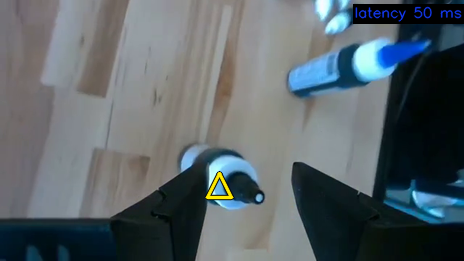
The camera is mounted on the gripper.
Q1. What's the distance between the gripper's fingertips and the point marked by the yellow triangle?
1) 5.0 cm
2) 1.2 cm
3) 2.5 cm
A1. 3)

